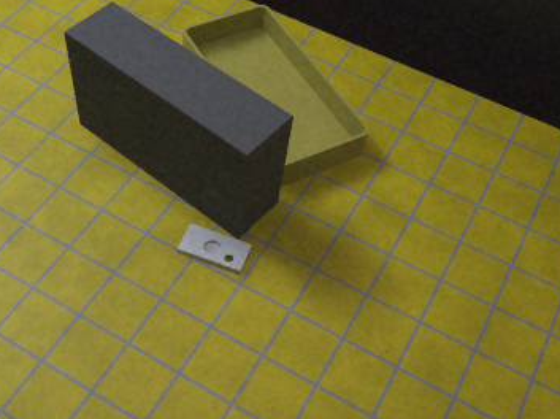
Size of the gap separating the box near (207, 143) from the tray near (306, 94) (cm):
1.8 centimeters
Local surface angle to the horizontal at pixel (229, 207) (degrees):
90°
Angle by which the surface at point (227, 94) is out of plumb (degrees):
90°
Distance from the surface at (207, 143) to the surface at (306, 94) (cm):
25.7 centimeters
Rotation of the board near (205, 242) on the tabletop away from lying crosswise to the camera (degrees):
19°
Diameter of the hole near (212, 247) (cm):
1.9 centimeters
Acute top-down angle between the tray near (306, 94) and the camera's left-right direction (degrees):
60°
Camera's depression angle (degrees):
52°
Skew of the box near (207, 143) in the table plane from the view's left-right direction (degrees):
38°
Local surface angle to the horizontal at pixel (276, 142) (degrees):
89°
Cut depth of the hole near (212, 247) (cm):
0.5 centimeters
